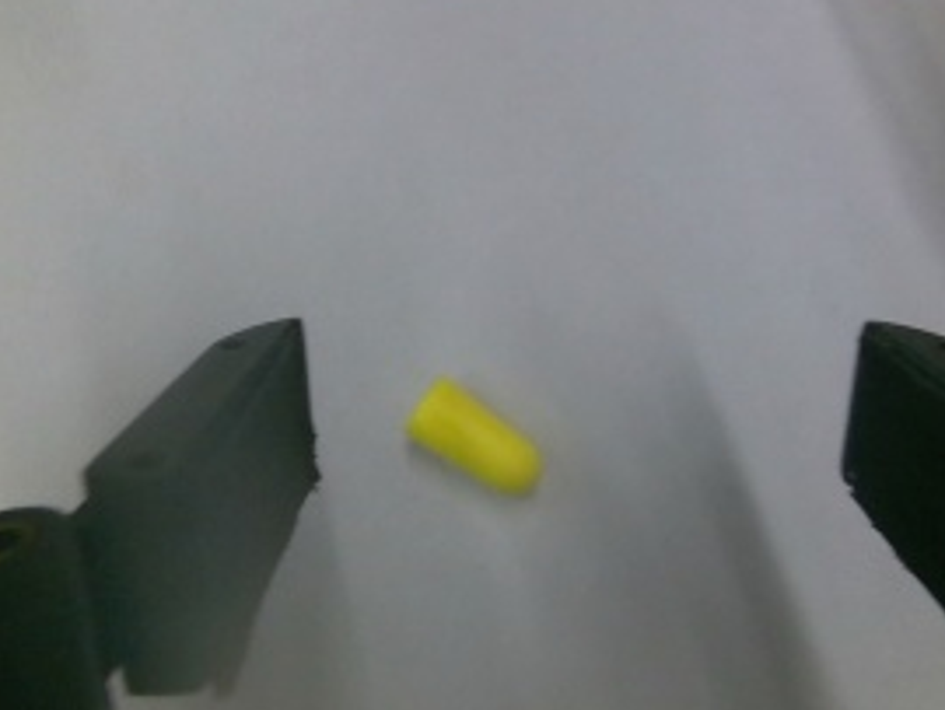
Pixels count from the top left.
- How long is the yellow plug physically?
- That's around 0.025 meters.
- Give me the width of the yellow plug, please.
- It measures about 0.012 meters.
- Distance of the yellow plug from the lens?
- 0.136 meters from the camera.
